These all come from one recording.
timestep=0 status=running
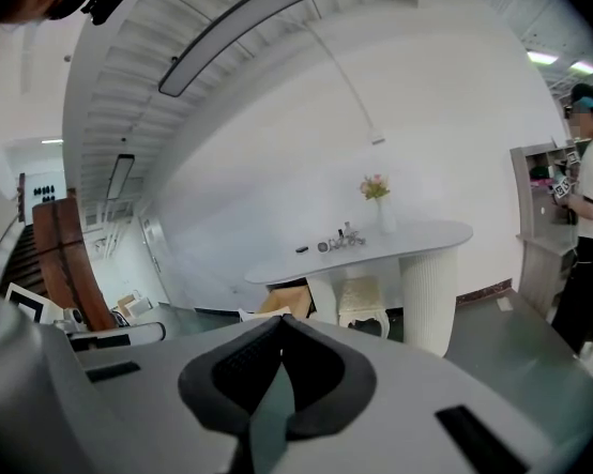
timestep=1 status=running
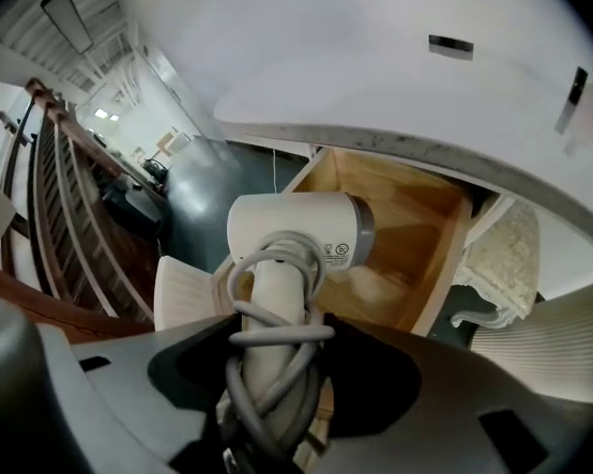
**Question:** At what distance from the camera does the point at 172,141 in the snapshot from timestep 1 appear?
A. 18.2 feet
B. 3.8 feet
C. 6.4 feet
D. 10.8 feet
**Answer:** D

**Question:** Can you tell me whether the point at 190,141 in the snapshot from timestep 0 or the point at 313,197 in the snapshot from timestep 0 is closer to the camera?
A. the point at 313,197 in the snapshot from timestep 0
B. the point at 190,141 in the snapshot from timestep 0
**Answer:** A

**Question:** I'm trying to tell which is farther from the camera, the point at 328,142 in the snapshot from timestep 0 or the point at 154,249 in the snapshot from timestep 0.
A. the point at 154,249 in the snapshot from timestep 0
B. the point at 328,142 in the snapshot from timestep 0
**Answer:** A

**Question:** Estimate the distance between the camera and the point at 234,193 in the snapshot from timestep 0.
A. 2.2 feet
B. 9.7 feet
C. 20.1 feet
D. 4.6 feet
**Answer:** D

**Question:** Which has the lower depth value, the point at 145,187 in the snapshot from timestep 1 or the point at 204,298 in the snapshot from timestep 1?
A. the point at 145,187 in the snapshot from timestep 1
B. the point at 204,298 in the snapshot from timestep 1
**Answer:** B

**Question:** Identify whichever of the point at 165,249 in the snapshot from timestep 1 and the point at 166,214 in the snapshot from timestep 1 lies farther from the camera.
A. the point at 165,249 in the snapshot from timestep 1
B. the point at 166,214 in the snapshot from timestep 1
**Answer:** B

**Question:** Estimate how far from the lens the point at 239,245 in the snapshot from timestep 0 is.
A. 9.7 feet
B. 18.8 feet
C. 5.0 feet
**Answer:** C

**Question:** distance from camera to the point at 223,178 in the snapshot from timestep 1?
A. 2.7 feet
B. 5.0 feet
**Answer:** B

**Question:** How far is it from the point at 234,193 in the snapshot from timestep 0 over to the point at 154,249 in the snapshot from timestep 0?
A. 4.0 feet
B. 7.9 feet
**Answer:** B

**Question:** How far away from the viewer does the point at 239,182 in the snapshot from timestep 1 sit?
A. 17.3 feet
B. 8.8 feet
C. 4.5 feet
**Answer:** C

